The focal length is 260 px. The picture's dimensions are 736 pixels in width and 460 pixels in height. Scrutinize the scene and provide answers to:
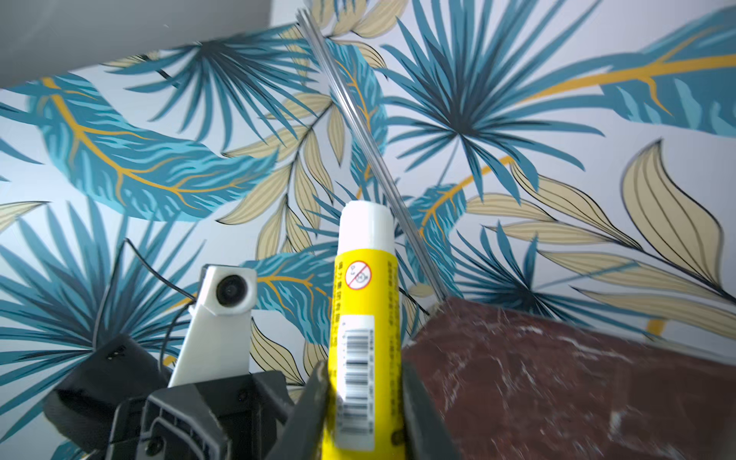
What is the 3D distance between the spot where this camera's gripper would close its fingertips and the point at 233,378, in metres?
0.125

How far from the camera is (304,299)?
709 mm

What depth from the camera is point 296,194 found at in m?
0.712

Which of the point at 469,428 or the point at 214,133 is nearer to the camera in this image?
the point at 469,428

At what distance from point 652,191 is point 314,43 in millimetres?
808

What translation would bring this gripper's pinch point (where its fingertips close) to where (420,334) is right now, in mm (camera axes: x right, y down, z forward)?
(180, 258, 699)

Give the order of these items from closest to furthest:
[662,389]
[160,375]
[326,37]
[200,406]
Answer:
[200,406] → [160,375] → [662,389] → [326,37]

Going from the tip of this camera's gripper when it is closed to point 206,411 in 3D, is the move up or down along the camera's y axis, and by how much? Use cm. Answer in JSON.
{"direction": "down", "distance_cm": 3.0}

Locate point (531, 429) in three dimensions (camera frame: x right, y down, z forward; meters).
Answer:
(0.293, 0.327, 0.446)

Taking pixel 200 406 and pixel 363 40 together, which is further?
pixel 363 40

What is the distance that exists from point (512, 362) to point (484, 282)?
222 mm

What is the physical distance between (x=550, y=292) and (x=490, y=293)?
17.1cm

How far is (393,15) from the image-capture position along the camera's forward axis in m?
0.561

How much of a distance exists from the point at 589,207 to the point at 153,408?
621mm

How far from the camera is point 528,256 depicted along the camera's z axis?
1.956 ft

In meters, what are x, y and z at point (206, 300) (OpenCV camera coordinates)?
(-0.107, 0.048, 0.178)

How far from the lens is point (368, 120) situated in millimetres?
780

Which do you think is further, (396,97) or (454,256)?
(454,256)

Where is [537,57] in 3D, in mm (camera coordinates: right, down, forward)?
(285, -255, 418)

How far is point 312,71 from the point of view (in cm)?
75.2

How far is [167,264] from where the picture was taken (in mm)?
571

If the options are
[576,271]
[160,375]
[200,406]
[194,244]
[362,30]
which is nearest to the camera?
[200,406]

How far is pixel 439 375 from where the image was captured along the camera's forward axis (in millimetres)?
633

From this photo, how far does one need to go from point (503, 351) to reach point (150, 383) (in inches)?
25.72

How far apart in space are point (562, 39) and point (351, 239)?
49.8cm

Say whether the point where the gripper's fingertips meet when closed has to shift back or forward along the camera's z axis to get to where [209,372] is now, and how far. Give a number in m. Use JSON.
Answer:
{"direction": "forward", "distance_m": 0.081}

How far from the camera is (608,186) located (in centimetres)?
42.6
